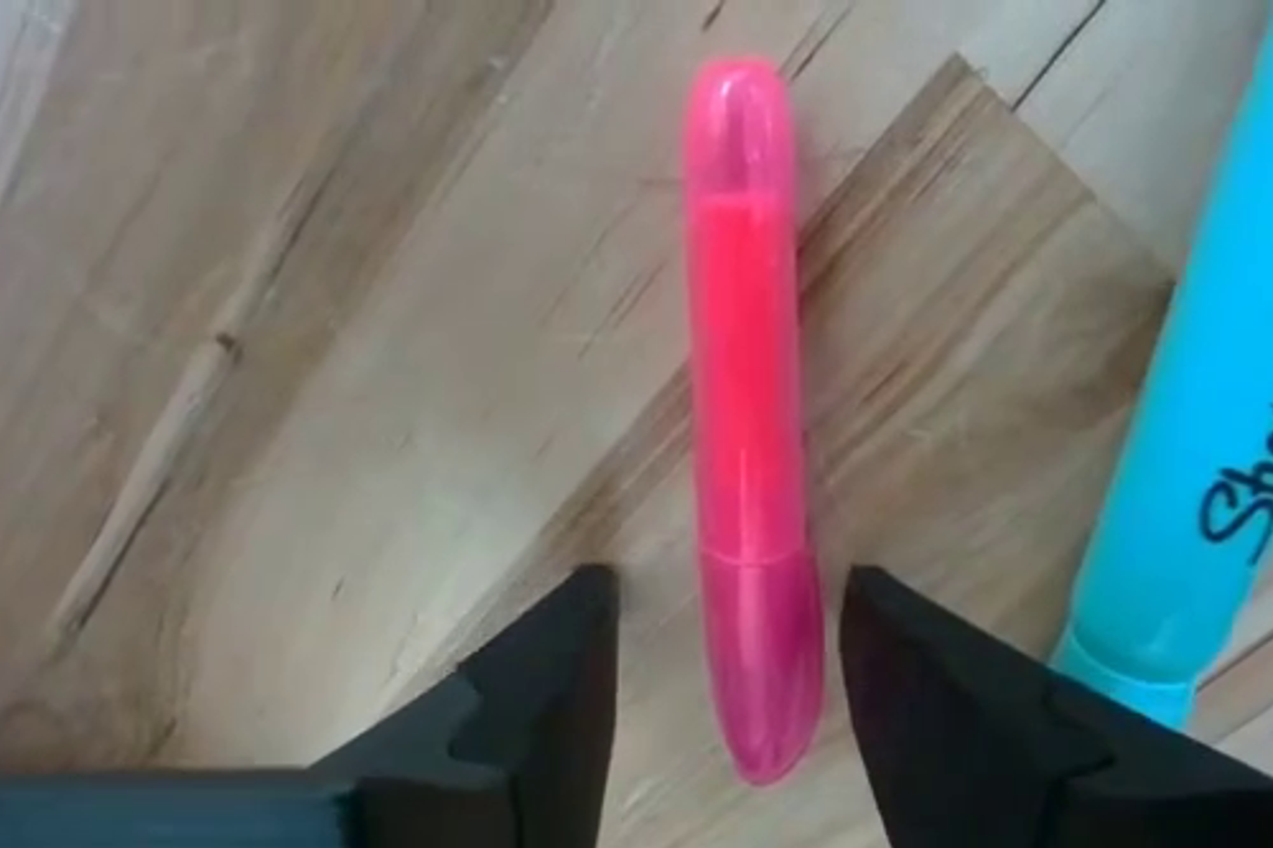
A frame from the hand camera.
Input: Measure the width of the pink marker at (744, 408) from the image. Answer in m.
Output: About 0.011 metres
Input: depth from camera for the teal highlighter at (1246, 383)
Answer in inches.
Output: About 2.7 inches
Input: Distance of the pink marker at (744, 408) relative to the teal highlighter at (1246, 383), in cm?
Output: About 4.4 centimetres
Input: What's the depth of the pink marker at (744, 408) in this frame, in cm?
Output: About 8.5 centimetres
